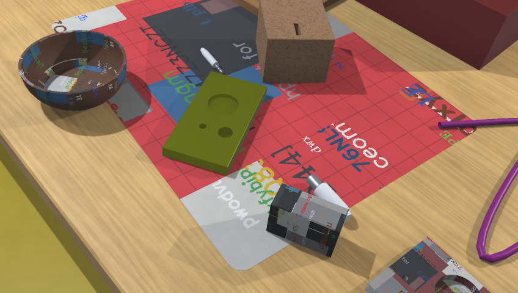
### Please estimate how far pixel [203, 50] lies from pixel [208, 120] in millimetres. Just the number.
110

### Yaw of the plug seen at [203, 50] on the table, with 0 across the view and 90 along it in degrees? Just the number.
58

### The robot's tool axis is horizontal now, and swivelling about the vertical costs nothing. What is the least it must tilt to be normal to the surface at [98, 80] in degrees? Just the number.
90

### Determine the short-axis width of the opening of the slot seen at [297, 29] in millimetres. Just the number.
5

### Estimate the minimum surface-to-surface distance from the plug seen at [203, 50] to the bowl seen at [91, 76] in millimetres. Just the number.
85

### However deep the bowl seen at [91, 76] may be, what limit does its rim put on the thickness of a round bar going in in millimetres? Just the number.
87

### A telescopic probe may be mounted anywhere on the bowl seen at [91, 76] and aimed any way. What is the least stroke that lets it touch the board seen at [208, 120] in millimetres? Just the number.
63

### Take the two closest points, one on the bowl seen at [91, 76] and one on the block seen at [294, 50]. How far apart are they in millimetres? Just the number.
130

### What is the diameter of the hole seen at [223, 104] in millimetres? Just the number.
28

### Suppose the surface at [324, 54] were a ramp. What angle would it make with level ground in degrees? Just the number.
90

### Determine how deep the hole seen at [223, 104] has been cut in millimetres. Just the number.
3

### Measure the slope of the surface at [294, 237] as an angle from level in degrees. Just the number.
90

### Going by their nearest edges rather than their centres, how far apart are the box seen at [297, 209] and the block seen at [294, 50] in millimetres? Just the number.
157

